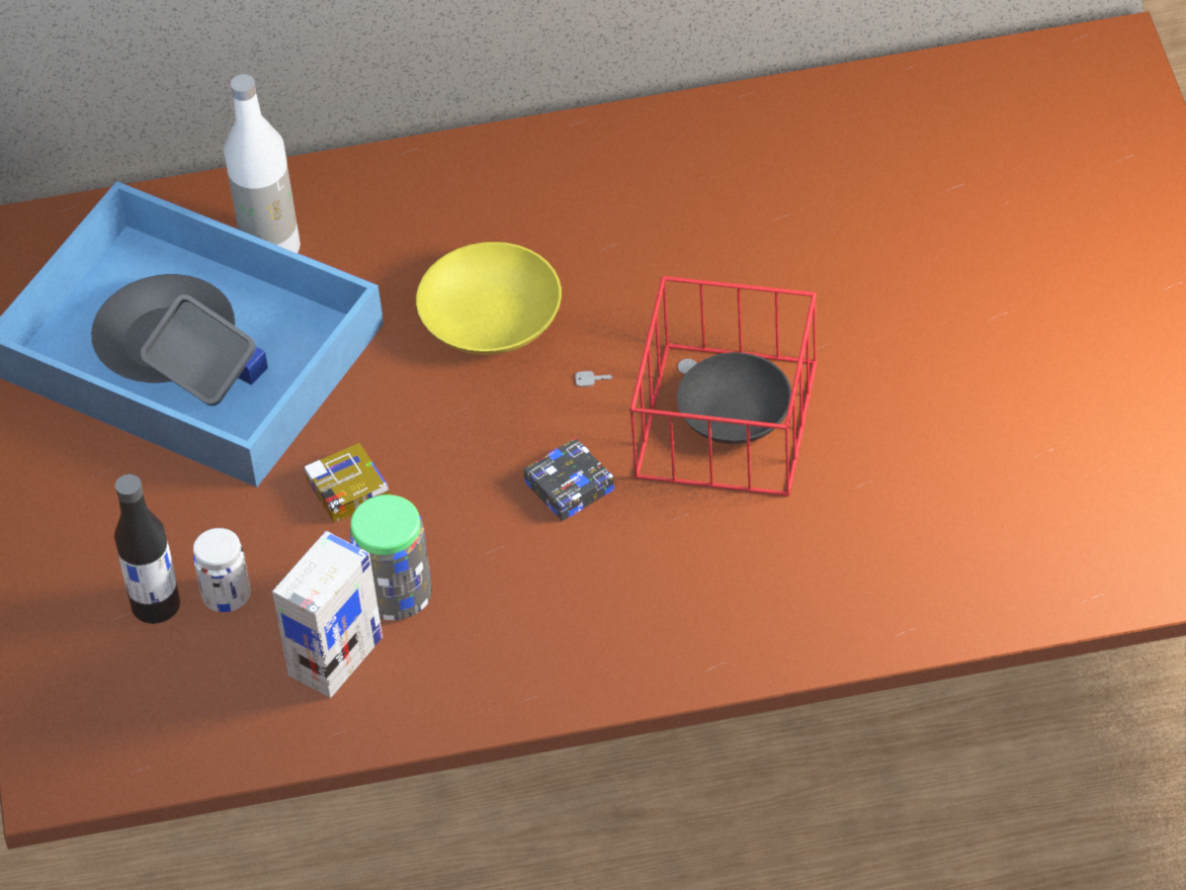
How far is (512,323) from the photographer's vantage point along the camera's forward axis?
192.92 inches

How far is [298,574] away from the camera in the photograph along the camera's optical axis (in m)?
4.457

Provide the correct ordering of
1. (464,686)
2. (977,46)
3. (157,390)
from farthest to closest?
(977,46)
(157,390)
(464,686)

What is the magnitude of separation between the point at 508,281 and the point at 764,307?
13.04 inches

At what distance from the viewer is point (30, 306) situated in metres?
4.895

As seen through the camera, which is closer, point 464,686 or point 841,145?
point 464,686

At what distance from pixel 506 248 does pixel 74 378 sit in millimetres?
579

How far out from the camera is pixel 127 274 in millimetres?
4990

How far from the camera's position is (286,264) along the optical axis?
491.5 centimetres

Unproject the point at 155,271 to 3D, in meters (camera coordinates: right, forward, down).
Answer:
(-0.568, 4.991, -0.225)

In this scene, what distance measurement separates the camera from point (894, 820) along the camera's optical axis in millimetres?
5413

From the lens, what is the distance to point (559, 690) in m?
4.536

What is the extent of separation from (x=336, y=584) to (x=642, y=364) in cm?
49.8

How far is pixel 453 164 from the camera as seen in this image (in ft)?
16.696

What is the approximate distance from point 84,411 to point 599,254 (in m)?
0.693

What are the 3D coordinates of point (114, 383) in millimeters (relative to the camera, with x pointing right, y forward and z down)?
(-607, 4873, -78)

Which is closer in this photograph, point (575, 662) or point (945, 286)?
point (575, 662)
